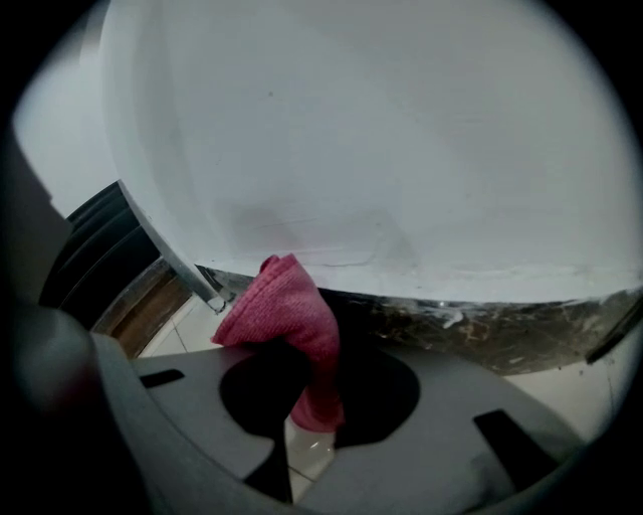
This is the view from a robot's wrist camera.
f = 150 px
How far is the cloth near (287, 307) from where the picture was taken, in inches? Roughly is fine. 3 inches
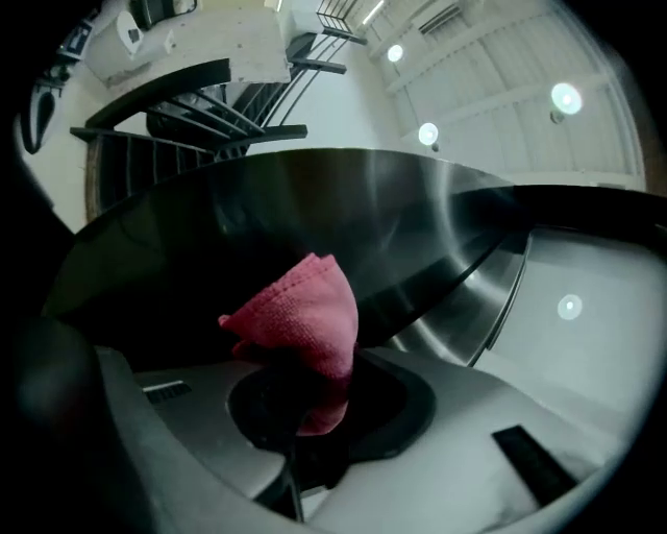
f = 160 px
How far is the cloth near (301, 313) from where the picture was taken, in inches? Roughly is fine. 3 inches
